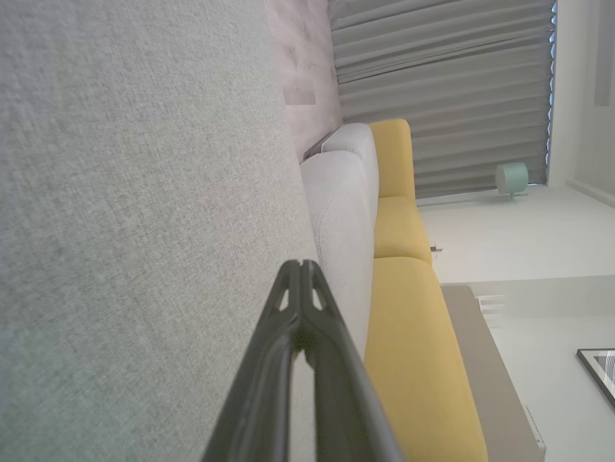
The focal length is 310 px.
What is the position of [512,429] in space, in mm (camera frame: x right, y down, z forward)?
(710, 685, 1039)

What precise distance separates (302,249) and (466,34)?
3536mm

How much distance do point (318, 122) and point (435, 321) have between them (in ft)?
5.232

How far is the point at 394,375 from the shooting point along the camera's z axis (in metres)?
0.974

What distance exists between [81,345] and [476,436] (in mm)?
991

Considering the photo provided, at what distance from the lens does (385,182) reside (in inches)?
109.09

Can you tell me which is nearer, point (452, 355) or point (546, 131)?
point (452, 355)

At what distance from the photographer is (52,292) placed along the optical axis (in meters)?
0.106

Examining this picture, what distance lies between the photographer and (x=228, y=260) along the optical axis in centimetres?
20.8

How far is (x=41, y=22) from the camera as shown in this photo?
0.366 feet

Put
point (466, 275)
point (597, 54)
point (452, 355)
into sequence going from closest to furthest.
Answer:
point (452, 355) < point (466, 275) < point (597, 54)

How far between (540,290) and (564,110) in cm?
213.1

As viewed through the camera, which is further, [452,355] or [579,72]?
[579,72]

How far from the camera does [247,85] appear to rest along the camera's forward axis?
0.274 meters

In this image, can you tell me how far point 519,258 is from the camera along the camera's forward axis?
2.042 metres

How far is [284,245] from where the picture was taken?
1.016 ft

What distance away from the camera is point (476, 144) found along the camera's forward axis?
329.9 centimetres

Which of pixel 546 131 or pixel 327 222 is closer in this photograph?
pixel 327 222

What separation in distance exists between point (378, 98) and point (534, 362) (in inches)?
108.22

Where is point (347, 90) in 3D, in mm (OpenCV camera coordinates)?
(422, -1482, 3384)

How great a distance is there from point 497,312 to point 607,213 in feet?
4.609

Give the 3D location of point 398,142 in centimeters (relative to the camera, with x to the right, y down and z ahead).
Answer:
(77.0, -75.4, 271.9)

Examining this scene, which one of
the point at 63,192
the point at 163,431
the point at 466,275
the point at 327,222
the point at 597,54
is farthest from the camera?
the point at 597,54
